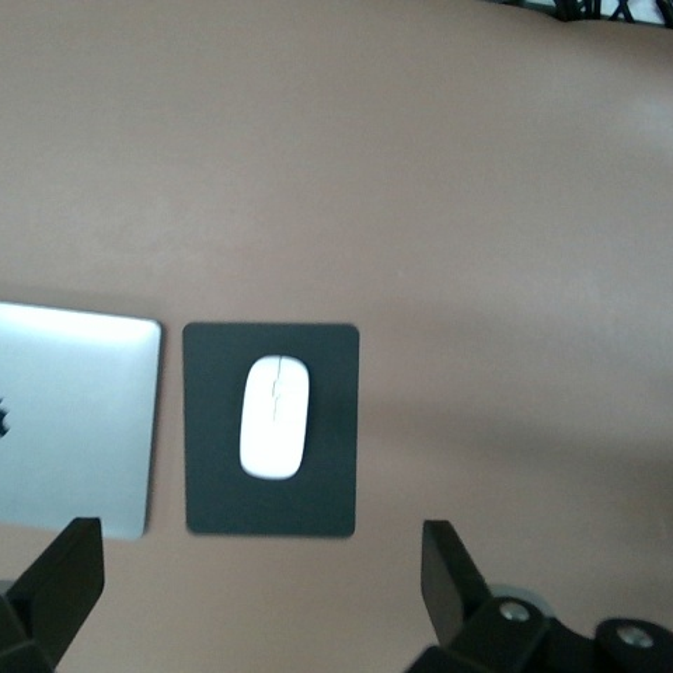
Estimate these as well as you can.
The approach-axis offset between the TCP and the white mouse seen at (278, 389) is 0.330 meters.
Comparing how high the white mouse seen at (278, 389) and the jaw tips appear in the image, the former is higher.
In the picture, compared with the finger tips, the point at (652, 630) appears lower.
